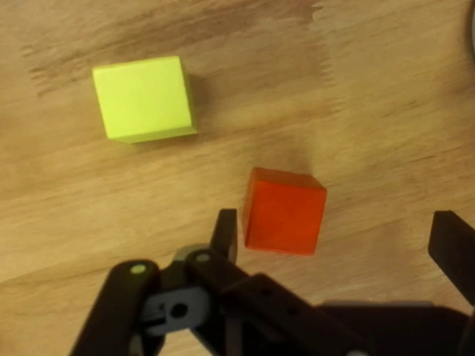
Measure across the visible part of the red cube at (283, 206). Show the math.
Actual size ≈ 3.9 cm
Endpoints: (277, 252), (289, 171)
Size in the image = sqrt((289 - 277)^2 + (252 - 171)^2) = 82 px
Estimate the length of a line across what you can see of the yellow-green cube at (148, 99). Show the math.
Actual size ≈ 3.5 cm
Endpoints: (100, 107), (189, 93)
Size in the image = sqrt((189 - 100)^2 + (107 - 93)^2) = 90 px
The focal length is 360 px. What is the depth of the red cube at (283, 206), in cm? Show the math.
Distance = focal length * actual size / size in the image = 360 * 3.9 / 82 = 17.1 cm
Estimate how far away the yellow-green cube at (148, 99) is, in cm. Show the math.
Distance = focal length * actual size / size in the image = 360 * 3.5 / 90 = 14.0 cm
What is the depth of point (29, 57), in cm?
16.1
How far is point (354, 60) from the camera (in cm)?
17.8
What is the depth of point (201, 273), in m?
0.11
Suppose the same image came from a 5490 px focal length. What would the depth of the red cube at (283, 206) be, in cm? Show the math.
Distance = focal length * actual size / size in the image = 5490 * 3.9 / 82 = 261.1 cm
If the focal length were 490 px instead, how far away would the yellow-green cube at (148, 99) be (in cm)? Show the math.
Distance = focal length * actual size / size in the image = 490 * 3.5 / 90 = 19.1 cm
